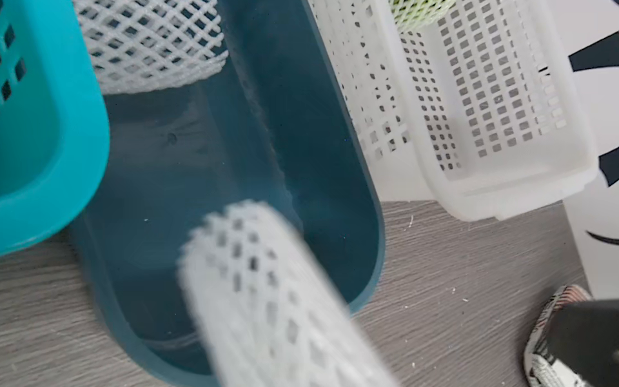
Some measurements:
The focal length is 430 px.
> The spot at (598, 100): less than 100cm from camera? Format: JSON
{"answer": true}
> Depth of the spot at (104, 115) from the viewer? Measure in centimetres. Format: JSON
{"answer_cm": 12.9}
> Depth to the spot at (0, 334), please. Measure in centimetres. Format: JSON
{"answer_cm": 17.7}
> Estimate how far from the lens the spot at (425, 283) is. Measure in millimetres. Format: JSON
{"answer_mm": 377}
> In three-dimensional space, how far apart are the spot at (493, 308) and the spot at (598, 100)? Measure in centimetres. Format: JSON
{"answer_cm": 37.3}
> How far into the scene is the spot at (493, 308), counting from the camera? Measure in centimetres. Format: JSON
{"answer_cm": 43.1}
